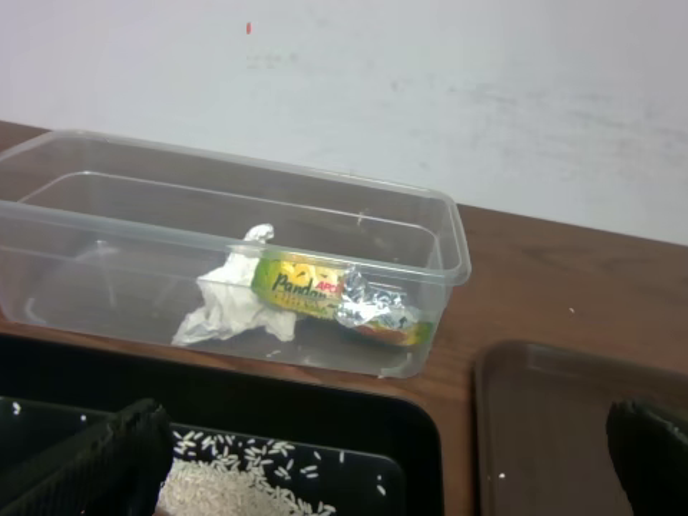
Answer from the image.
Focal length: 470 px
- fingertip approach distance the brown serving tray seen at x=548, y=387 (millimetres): 202
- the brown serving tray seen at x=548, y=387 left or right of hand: right
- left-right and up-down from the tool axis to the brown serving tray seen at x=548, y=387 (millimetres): right: 122, down: 169
